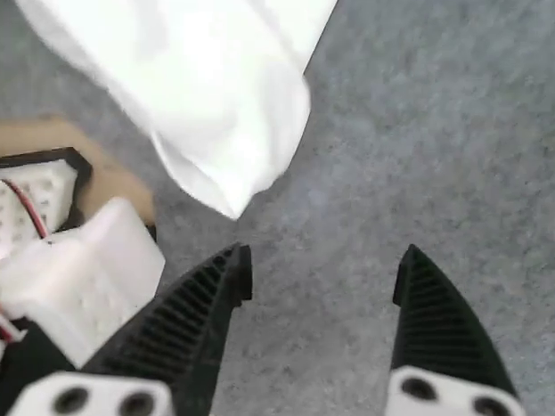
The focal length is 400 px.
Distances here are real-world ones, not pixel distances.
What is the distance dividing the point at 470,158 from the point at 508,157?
0.064 ft

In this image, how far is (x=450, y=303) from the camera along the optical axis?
10.1 cm

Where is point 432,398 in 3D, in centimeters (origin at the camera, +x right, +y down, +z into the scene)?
(2.8, 3.4, 7.3)

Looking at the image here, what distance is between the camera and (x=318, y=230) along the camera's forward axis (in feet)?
0.712

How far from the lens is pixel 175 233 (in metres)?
0.212

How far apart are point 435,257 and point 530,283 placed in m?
0.065

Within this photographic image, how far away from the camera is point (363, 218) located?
217mm

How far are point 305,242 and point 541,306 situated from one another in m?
0.157

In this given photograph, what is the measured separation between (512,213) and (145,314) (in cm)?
20.3

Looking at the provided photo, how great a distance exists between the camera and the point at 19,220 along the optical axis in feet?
0.586

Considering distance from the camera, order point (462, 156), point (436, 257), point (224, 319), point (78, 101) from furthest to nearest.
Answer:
point (436, 257), point (462, 156), point (78, 101), point (224, 319)

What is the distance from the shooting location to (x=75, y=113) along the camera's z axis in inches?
7.23

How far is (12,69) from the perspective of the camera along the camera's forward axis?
17.3 centimetres

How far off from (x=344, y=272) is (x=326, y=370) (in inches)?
3.03

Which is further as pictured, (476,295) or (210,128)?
(476,295)

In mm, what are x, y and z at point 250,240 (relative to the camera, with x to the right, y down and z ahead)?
(-14, 17, 216)

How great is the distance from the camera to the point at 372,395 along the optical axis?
0.916 feet

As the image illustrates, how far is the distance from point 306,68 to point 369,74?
0.095 ft

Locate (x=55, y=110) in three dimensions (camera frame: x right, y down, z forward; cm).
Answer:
(-10.0, -4.4, 18.2)

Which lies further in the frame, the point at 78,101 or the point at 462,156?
the point at 462,156

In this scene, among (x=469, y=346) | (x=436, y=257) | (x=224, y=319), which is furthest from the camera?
(x=436, y=257)

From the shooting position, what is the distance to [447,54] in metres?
0.182
